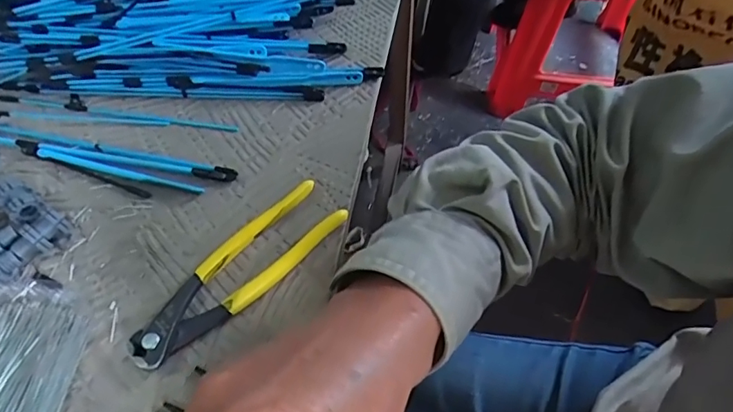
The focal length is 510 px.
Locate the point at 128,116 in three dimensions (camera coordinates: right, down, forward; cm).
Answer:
(-20.0, -7.5, 43.3)

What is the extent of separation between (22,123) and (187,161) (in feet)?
0.503

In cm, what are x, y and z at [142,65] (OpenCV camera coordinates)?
(-19.1, -12.0, 43.8)

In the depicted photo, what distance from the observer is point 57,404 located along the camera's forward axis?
323 millimetres

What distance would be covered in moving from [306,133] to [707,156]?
0.280 m

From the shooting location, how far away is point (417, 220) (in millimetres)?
264

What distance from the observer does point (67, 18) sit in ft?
1.408

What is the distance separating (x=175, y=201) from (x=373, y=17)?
0.823ft

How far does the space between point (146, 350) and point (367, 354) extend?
195mm

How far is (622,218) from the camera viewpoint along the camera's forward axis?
0.922 ft

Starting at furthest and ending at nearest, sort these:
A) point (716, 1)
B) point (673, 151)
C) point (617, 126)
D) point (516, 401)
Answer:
point (716, 1) → point (516, 401) → point (617, 126) → point (673, 151)

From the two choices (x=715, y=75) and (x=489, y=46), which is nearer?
(x=715, y=75)

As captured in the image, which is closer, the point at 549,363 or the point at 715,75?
the point at 715,75

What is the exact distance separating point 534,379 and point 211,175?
361 mm

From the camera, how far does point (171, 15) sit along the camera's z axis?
0.439m

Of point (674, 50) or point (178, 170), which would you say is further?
point (674, 50)

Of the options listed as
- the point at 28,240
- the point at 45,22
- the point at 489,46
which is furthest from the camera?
the point at 489,46

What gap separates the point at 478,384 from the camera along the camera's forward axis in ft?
1.656

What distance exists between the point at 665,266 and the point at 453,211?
10.9cm

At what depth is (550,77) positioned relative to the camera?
1.177 m

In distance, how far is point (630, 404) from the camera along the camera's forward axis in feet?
1.376

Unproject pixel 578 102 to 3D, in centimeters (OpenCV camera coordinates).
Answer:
(13.0, -6.4, 31.7)

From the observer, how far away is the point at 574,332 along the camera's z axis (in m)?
1.134
